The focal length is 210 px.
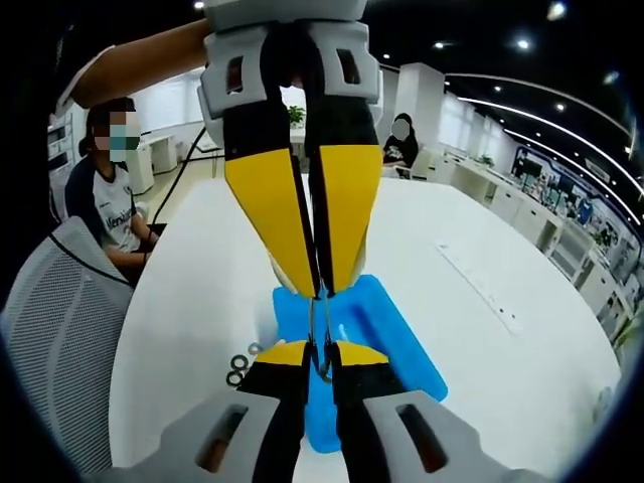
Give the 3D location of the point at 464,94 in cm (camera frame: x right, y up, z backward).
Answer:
(332.0, 361.1, -322.9)

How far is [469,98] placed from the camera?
3295mm

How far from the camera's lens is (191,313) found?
22.2 cm

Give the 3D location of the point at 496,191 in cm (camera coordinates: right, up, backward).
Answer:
(208.0, 66.0, -188.5)

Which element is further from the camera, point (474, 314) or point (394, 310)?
point (474, 314)

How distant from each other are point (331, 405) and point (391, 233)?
36.2cm

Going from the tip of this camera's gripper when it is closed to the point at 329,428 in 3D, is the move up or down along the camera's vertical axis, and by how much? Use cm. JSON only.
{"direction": "down", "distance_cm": 10.1}

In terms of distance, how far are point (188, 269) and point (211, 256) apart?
0.047m

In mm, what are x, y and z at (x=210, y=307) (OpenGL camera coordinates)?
(-145, -78, -237)

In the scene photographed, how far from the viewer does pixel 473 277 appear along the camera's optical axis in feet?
1.132

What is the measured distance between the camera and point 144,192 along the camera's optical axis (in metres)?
2.302

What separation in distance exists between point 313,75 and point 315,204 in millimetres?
52

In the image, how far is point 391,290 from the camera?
0.996 feet

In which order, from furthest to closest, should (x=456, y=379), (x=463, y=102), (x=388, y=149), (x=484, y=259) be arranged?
(x=463, y=102), (x=388, y=149), (x=484, y=259), (x=456, y=379)

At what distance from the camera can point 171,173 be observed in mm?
3020

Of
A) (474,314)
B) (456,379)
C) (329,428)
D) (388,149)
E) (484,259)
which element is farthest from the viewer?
(388,149)

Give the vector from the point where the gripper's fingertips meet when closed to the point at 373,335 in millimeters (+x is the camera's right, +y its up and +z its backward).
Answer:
(54, -43, -104)

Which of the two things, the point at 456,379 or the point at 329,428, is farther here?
the point at 456,379

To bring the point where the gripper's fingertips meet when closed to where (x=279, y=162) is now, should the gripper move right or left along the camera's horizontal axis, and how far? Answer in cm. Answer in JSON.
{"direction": "left", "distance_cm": 1.7}

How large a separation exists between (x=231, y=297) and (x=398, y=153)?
2.276 metres

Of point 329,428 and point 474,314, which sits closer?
point 329,428

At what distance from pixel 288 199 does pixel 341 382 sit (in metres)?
0.066

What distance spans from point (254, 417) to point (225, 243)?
347 millimetres

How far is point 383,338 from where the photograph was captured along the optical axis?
0.216 metres

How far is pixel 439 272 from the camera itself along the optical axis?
0.350m

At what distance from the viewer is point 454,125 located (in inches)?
143.74

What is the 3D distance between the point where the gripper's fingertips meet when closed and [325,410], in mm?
94
